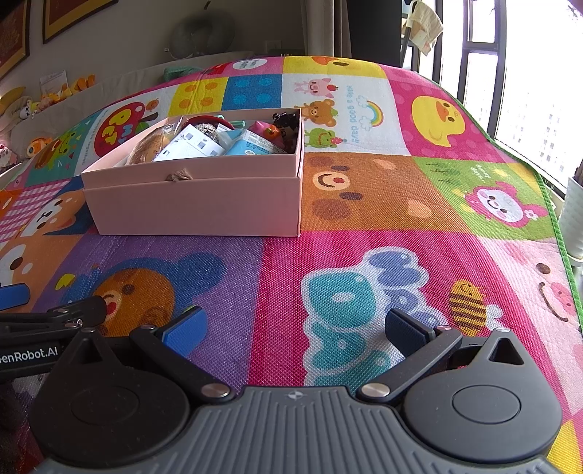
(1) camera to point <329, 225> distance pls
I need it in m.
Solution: Its depth is about 0.227 m.
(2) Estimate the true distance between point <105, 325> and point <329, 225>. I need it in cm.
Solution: Best guess: 18.9 cm.
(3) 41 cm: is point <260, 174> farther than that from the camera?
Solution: no
